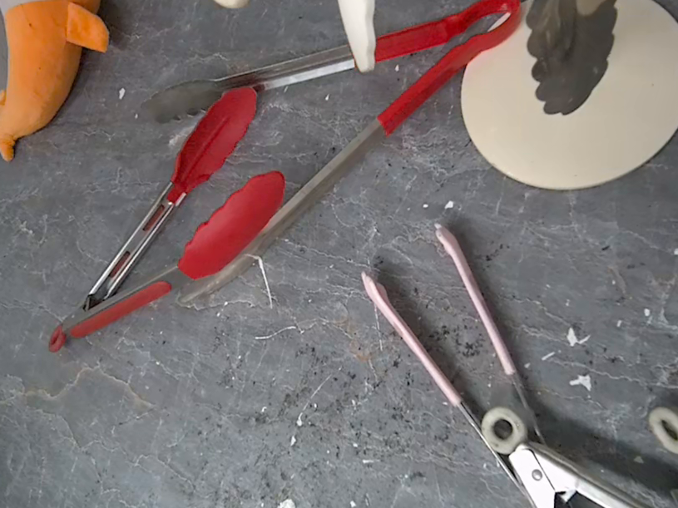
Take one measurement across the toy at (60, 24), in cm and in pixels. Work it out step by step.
Actual span: about 8.4 cm
Edge pixels: (5, 27), (103, 23)
Apparent span = sqrt((103 - 5)^2 + (27 - 23)^2) = 98 px
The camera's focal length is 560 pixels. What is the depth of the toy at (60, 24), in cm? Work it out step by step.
Distance from the camera = focal length * actual span / apparent span = 560 * 8.4 / 98 = 48.0 cm
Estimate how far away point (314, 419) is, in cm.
37.5
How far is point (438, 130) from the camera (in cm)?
39.7
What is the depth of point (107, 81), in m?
0.533
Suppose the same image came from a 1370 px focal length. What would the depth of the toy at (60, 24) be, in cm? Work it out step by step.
Distance from the camera = focal length * actual span / apparent span = 1370 * 8.4 / 98 = 117.4 cm
